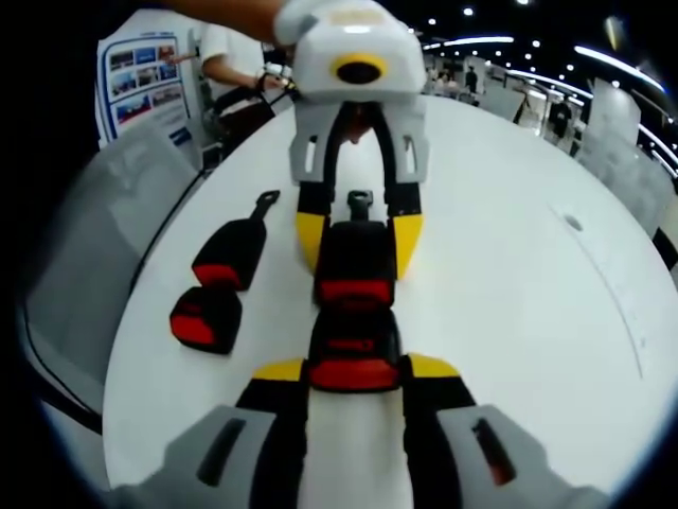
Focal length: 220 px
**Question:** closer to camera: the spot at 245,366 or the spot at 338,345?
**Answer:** the spot at 338,345

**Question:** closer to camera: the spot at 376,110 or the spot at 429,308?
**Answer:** the spot at 376,110

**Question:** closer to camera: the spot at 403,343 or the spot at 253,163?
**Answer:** the spot at 403,343

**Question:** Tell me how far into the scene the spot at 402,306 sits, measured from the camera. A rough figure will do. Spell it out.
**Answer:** one hundred fifty-three millimetres

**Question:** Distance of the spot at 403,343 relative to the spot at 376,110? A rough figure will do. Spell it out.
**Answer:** one hundred fifty-four millimetres

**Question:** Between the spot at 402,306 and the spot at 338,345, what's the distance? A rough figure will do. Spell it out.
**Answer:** sixty-five millimetres

